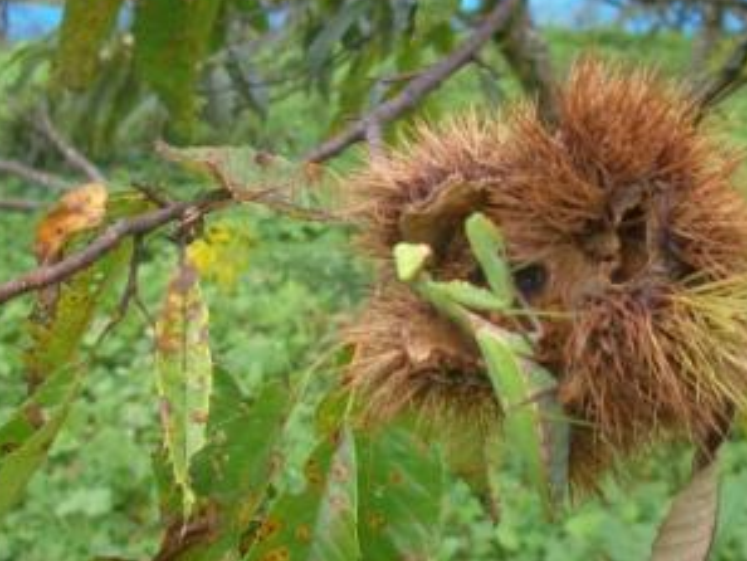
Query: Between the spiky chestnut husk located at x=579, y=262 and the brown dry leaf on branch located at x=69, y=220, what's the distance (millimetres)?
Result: I get 125 mm.
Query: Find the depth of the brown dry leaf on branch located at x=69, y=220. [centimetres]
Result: Estimated at 52.0 cm.
